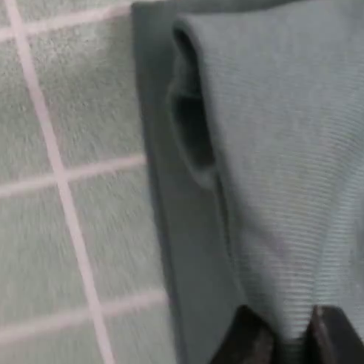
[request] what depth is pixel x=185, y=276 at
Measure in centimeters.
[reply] 18.1
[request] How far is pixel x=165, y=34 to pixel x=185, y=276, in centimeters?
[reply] 6.4
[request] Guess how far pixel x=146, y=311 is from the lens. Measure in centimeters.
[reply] 18.6
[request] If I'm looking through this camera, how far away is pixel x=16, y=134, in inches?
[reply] 7.1
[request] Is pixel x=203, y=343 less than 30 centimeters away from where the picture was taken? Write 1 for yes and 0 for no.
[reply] 1
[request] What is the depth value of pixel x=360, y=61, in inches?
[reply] 6.1
